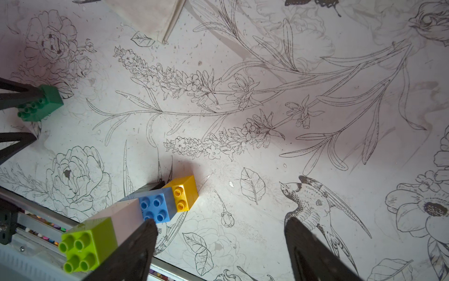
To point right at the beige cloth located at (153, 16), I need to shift 96 mm left and 131 mm up.
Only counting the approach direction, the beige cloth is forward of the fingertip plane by 205 mm.
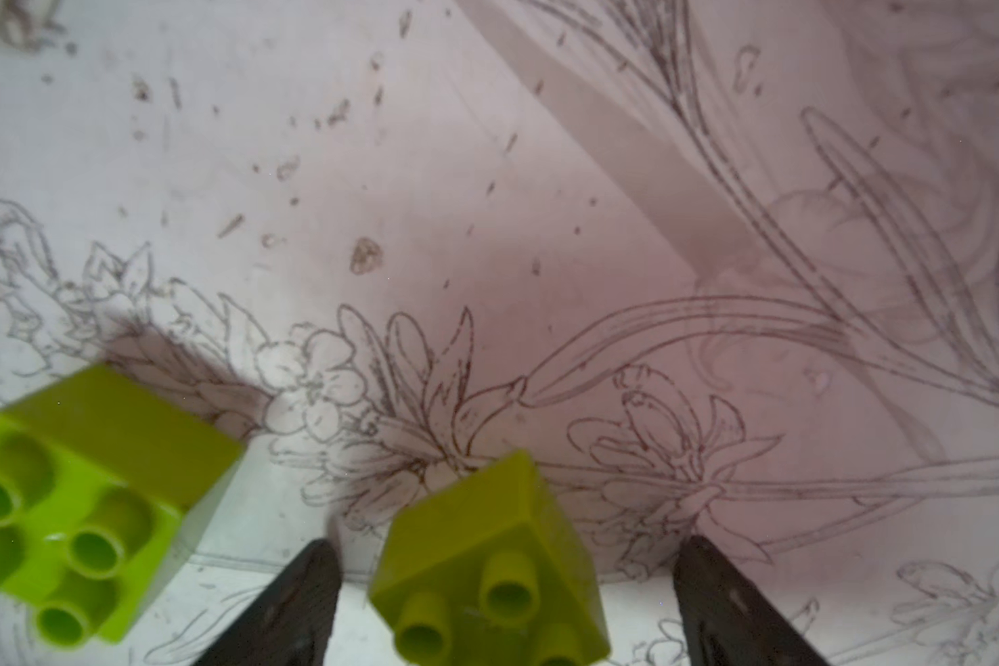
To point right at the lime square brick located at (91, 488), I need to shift 65 mm left and 32 mm up.
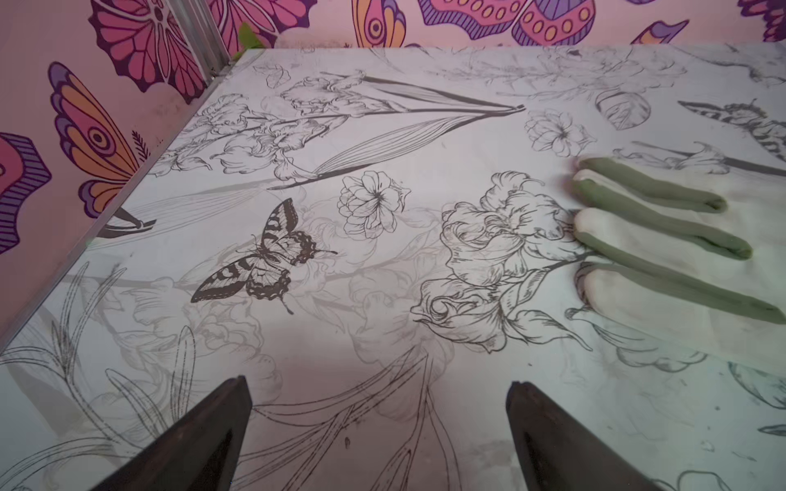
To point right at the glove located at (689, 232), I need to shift 184 mm right and 19 mm up.
